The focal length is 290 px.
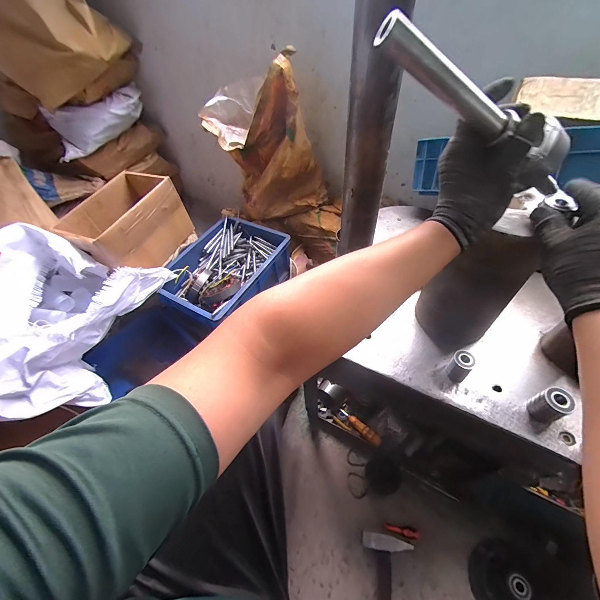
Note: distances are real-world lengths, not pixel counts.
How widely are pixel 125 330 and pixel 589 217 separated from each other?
1133 millimetres

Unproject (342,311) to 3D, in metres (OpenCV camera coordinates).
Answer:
(0.038, 0.009, 0.258)

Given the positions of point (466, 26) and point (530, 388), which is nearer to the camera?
point (530, 388)

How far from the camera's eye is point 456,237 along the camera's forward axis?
1.045ft

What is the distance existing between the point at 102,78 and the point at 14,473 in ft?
4.665

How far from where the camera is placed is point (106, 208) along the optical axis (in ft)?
3.054

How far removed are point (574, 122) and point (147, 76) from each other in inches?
59.57

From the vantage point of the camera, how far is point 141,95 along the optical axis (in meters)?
1.283

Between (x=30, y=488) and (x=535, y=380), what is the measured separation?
0.648 meters

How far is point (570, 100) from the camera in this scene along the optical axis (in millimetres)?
565

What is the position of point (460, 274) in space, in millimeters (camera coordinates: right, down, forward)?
(234, -37, 430)

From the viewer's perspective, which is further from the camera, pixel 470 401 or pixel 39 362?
pixel 39 362

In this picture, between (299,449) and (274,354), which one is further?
(299,449)

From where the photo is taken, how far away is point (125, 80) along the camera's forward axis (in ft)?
3.968

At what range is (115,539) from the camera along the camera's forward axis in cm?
15.3

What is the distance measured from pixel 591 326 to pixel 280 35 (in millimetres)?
1145

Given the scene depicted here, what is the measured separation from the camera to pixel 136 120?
1292mm

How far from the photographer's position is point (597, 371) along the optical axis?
242 millimetres

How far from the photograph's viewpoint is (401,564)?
2.257 ft

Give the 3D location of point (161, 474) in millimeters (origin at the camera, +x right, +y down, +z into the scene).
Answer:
(-82, 103, 174)

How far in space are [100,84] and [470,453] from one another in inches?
67.40

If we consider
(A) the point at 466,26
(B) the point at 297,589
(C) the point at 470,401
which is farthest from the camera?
(A) the point at 466,26

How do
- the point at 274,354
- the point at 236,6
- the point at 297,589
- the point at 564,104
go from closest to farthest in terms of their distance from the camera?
the point at 274,354 < the point at 564,104 < the point at 297,589 < the point at 236,6
